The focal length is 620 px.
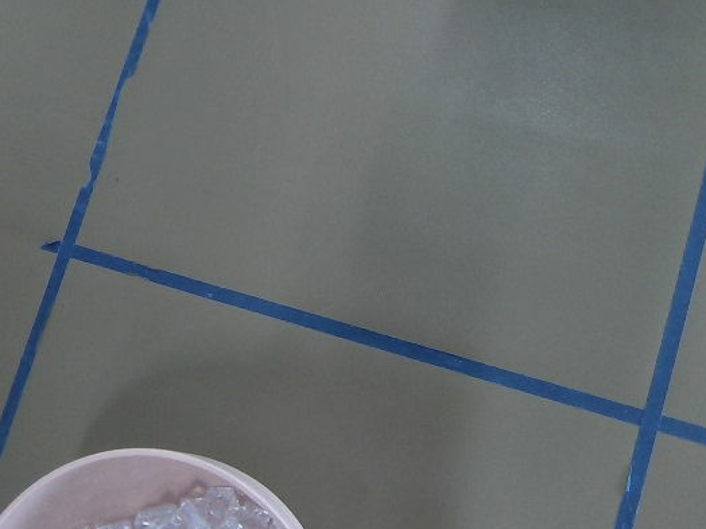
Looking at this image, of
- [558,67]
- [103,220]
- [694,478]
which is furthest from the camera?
[103,220]

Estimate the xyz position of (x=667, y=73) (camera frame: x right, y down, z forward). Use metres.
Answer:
(0.205, -0.125, 0.402)

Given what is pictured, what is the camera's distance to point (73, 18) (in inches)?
18.74

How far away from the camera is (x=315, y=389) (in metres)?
0.406

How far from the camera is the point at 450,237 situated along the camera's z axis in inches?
16.04

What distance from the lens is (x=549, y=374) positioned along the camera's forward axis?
0.385m

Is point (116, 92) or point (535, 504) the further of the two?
point (116, 92)

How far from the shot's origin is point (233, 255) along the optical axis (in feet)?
1.404

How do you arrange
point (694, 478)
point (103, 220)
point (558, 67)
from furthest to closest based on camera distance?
point (103, 220), point (558, 67), point (694, 478)

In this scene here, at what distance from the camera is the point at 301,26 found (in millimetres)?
446

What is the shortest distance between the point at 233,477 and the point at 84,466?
0.263ft

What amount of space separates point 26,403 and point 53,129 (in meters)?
0.197

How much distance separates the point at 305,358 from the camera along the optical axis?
410 mm

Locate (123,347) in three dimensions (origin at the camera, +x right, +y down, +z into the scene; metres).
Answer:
(-0.157, 0.057, 0.430)

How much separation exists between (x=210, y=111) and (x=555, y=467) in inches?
13.07

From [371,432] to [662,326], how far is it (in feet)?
0.633

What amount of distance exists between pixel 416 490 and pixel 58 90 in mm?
382

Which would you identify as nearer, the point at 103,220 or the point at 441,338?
the point at 441,338

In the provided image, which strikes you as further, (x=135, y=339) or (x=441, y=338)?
(x=135, y=339)

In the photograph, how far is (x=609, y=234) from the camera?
392 mm

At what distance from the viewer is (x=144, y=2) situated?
469 mm

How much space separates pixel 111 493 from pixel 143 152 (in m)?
0.230

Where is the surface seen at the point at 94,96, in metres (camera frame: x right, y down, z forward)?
(-0.189, -0.123, 0.463)
